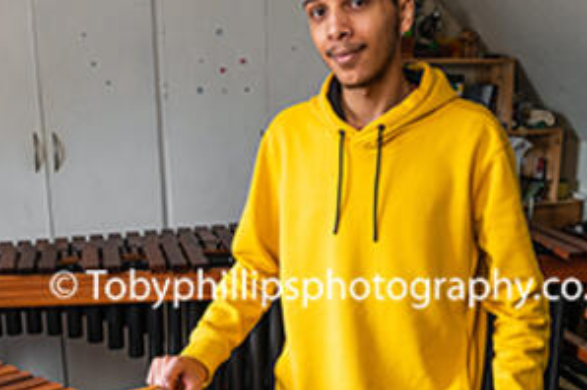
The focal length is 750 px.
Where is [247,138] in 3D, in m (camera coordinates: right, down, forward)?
(-0.26, -0.31, 4.39)

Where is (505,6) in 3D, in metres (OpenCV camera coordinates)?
(1.19, -1.05, 4.26)

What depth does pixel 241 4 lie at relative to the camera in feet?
14.0

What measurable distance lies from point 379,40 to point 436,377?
0.60 meters

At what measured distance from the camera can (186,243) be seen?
3.08m

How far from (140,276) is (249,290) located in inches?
56.0

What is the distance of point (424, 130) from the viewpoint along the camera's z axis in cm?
133

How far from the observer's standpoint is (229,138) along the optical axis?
4.36m

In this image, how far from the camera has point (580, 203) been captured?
4.73 m

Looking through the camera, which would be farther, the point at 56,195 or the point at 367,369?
the point at 56,195

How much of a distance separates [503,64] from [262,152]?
352cm

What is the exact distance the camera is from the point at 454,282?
51.8 inches

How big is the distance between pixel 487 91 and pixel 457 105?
10.9 feet

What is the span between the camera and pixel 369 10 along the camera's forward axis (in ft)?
4.30

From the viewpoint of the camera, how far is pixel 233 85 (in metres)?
4.32

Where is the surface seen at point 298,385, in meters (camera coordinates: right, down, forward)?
(0.01, 0.36, 1.42)

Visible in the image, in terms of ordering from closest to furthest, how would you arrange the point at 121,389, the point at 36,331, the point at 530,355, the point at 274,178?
the point at 530,355
the point at 274,178
the point at 36,331
the point at 121,389

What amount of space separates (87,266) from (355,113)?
5.69 feet

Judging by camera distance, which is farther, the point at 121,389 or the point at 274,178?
the point at 121,389

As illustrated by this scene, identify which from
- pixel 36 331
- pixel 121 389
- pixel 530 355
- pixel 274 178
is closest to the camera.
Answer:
pixel 530 355

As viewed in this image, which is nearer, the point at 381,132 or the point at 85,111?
the point at 381,132

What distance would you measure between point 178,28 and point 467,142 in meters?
3.14

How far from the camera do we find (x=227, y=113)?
4.34 metres
